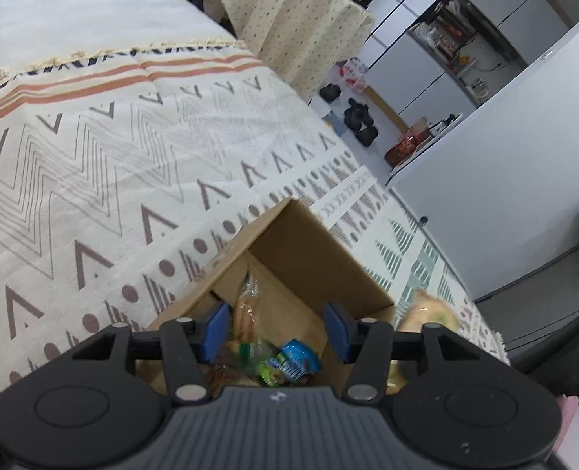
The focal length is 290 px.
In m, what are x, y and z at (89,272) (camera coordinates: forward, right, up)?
(0.208, -0.172, -0.032)

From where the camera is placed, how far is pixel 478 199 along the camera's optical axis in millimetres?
1295

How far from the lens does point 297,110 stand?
0.57 meters

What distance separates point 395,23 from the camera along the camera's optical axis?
222.6 cm

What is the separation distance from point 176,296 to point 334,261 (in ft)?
0.49

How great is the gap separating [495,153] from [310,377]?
1442 mm

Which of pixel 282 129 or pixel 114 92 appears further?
pixel 282 129

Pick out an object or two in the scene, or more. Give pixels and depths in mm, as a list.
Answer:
- open cardboard box (319, 258): 278 mm

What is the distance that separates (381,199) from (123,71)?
52.9 centimetres

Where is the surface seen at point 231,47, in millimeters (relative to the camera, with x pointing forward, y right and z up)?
(550, -127, 423)

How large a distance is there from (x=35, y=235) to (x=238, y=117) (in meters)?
0.35

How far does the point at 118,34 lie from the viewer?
0.38m

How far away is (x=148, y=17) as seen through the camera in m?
0.46

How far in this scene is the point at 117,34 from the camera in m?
0.38

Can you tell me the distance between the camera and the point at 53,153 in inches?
8.98

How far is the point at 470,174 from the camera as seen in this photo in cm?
127.4

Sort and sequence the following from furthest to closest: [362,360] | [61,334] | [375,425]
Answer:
[61,334] → [362,360] → [375,425]

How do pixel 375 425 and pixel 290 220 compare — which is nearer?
pixel 375 425
